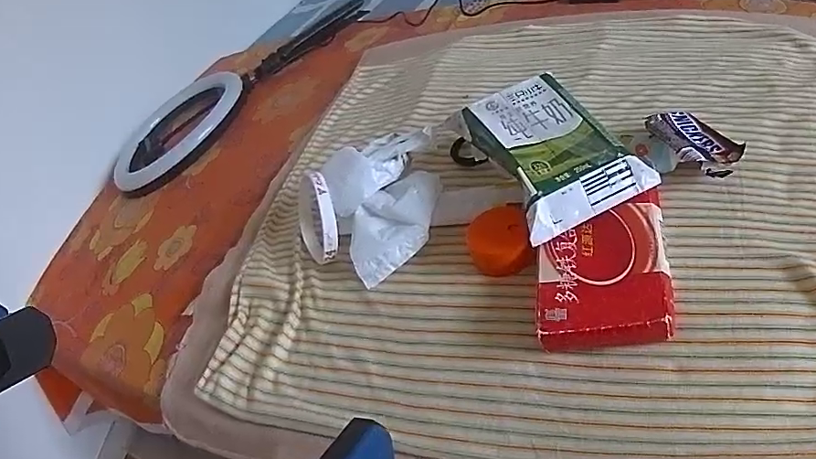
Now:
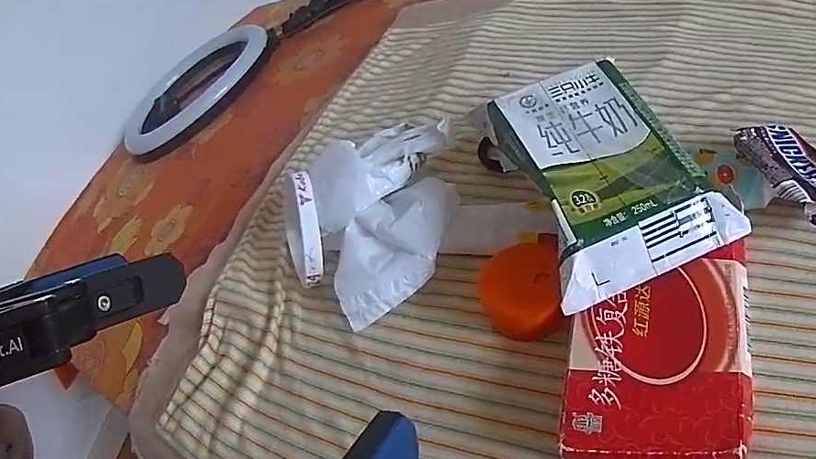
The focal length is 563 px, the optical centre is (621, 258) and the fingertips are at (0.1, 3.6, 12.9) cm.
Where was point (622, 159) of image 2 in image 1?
[565, 138]
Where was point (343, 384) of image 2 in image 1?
[362, 328]
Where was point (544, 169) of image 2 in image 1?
[509, 149]
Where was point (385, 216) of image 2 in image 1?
[387, 200]
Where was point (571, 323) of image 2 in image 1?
[537, 253]
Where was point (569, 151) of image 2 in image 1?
[525, 136]
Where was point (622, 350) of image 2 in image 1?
[576, 266]
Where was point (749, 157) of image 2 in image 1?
[658, 135]
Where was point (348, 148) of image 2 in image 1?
[352, 151]
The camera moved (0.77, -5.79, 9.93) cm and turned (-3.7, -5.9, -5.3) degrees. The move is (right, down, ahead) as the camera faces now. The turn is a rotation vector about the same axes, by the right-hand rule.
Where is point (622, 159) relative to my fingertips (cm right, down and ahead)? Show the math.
Same point in image 1: (565, 138)
Lens distortion: small
Corrected for the turn = (565, 138) rotated by (3.7, 5.9, 5.3) degrees = (636, 98)
Parallax in y = 98 − 159 = -61 px
Pixels from centre = 98 − 258 = -160 px
Depth = (focal length × move down − pixels from centre × move ahead) ÷ parallax = (563 × (-5.79) − (-160) × 9.93) ÷ (-61) = (-3259.77 − (-1588.8)) ÷ (-61) = -1670.97 ÷ (-61) = 27.4 cm
Right of the camera = (x − centre x) × depth ÷ focal length = (622 − 621) × 27.4 ÷ 563 = 0.0 cm
Down from the camera = (y − centre y) × depth ÷ focal length = (159 − 258) × 27.4 ÷ 563 = -4.8 cm
From the fingertips = (right, down, depth) − fingertips = (0.0, -4.8, 27.4) − (0.1, 3.6, 12.9) = (-0.1, -8.4, 14.5) cm
Between the fingers? no
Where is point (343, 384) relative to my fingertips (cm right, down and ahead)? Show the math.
Same point in image 1: (362, 328)
Lens distortion: too large to triangulate
Depth by eye ≈ 27.0 cm
Right of the camera ≈ -15.0 cm
Down from the camera ≈ 6.7 cm
From the fingertips = (right, down, depth) − fingertips = (-15.0, 6.7, 27.0) − (0.1, 3.6, 12.9) = (-15.1, 3.1, 14.1) cm
Between the fingers? no
